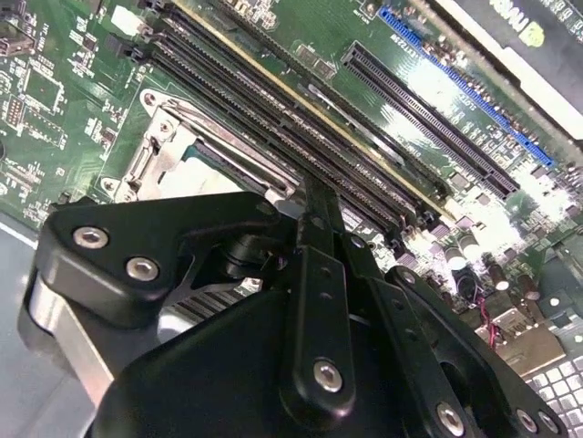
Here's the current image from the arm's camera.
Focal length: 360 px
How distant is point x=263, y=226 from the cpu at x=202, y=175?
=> 7.3 cm
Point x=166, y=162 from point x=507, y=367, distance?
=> 15.5 cm
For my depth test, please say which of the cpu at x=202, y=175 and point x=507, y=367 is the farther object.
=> The cpu at x=202, y=175
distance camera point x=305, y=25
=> 13.9 cm
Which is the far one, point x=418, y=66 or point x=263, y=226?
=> Point x=418, y=66
